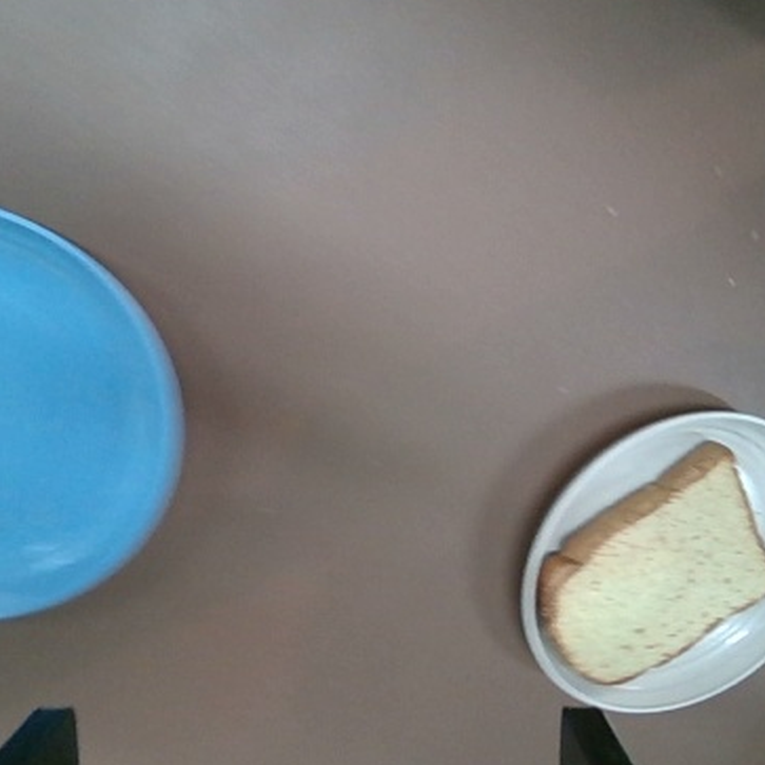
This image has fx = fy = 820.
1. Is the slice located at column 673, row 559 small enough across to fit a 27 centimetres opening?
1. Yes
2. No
1
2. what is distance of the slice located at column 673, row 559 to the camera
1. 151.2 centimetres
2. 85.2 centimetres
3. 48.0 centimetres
3
